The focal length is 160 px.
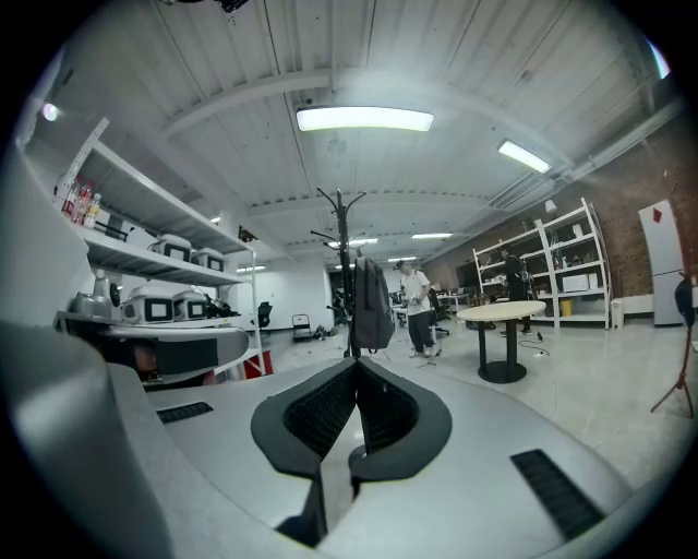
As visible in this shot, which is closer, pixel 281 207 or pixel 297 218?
pixel 281 207

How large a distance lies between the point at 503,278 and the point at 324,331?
15.425ft

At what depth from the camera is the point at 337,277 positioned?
510.6 centimetres

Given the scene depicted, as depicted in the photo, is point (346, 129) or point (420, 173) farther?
point (420, 173)

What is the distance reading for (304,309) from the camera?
189.72 inches

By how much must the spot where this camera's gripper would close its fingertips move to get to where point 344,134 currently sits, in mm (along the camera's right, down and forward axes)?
(-122, -1545, 1261)

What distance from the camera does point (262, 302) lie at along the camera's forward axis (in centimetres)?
443.4

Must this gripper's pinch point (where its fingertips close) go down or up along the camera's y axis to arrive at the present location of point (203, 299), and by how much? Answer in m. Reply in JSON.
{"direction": "down", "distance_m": 0.115}

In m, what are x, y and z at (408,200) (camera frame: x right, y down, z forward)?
(0.859, -1.313, 2.499)

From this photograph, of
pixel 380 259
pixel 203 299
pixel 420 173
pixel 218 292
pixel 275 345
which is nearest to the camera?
pixel 203 299

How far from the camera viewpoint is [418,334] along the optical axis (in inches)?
90.45

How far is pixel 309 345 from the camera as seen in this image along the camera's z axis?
3676 mm

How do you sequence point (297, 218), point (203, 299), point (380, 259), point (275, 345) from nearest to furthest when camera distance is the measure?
1. point (203, 299)
2. point (297, 218)
3. point (275, 345)
4. point (380, 259)

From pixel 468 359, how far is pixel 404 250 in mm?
3468

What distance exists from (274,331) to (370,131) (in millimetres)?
5370

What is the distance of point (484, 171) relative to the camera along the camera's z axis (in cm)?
186.3

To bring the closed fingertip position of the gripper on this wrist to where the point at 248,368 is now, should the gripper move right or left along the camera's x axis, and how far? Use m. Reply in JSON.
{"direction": "left", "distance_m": 1.265}

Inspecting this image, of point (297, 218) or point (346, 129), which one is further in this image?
point (297, 218)

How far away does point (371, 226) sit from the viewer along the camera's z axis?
3.657 m

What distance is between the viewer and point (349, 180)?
6.973 feet

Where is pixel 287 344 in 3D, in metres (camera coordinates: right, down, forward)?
(-1.769, 1.661, 3.859)

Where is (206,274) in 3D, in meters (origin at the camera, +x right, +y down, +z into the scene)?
(-1.139, -0.038, 0.993)

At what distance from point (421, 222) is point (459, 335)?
260.6cm

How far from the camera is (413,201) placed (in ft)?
8.222

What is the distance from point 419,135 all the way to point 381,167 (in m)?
0.639

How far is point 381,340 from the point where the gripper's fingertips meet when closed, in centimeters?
55.0

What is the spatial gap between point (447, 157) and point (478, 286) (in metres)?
3.258
